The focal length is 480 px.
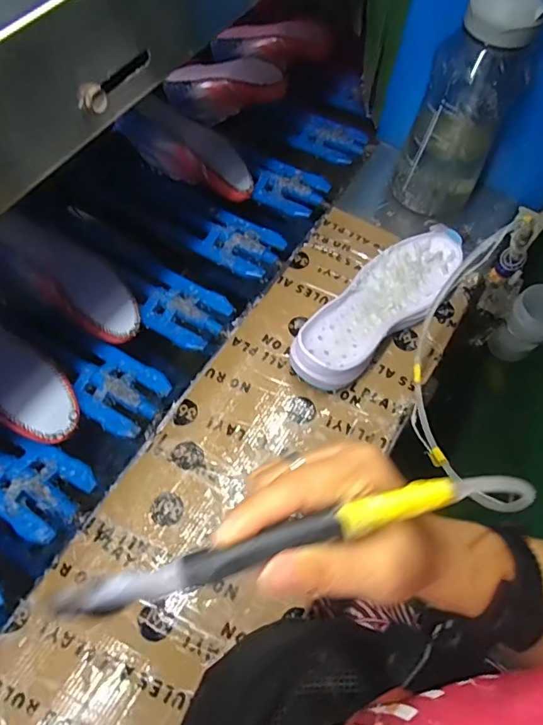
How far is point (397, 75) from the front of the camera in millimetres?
708

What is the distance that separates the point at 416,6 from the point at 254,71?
0.245 meters

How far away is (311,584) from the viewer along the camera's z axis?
0.638 feet

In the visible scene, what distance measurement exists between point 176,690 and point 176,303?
44.4 centimetres

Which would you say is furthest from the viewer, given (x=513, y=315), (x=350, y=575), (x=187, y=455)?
(x=513, y=315)

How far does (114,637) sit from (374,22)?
2.825ft

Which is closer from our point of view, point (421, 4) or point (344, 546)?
point (344, 546)

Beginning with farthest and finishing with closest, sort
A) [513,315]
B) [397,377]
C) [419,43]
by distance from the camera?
[513,315]
[419,43]
[397,377]

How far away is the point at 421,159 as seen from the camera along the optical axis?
0.657 meters

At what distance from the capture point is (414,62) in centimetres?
67.7

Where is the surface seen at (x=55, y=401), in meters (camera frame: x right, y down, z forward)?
(-0.258, 0.046, 0.571)

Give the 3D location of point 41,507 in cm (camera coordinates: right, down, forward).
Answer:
(-25.5, 16.1, 53.2)

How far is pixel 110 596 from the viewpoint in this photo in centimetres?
18.9

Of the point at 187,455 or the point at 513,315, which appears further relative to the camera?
the point at 513,315

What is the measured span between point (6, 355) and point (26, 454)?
0.389 ft

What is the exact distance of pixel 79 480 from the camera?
553mm

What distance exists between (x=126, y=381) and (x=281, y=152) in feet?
1.685

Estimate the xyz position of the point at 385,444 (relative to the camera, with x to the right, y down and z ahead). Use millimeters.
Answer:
(130, 94, 547)

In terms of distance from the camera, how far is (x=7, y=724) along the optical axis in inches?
16.30

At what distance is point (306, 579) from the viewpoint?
0.639ft

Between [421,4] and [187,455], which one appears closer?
[187,455]

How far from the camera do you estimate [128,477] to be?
1.694 feet

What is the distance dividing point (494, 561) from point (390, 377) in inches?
13.59
